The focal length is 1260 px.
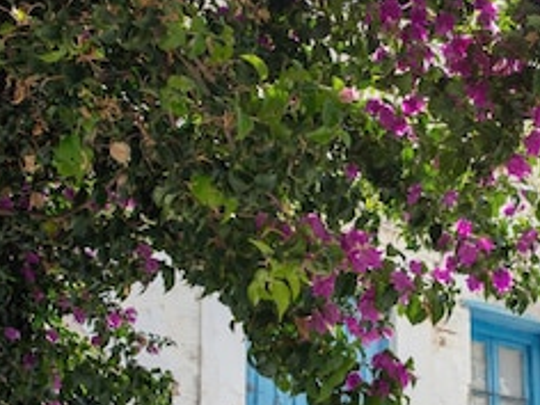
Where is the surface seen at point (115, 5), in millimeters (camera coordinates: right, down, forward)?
(-282, -361, 2374)

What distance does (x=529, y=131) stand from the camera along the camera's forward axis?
11.1 ft

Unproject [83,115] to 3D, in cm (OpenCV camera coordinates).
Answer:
(-34, -16, 236)

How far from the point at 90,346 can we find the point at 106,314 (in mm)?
285

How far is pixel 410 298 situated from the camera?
9.79 ft

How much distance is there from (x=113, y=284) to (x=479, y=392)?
3.96 meters

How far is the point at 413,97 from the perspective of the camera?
329 centimetres

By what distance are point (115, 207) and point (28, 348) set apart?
1.72ft

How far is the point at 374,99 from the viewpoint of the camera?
11.2ft

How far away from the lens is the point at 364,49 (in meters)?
3.21

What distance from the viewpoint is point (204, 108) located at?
7.68ft

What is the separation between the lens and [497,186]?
12.0 ft

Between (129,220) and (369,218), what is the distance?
59 centimetres

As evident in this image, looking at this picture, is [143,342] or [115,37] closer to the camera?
[115,37]

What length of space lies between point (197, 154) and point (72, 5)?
1.36 feet

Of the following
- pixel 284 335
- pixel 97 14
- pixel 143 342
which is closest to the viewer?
pixel 97 14

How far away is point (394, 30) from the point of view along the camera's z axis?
3208 millimetres

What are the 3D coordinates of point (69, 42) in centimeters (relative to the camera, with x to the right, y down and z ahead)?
(-34, -28, 223)

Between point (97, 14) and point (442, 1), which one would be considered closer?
point (97, 14)

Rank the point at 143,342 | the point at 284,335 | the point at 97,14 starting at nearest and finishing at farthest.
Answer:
the point at 97,14 < the point at 284,335 < the point at 143,342

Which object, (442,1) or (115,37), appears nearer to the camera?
(115,37)

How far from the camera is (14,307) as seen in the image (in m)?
3.40

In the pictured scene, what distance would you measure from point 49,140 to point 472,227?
4.04 ft
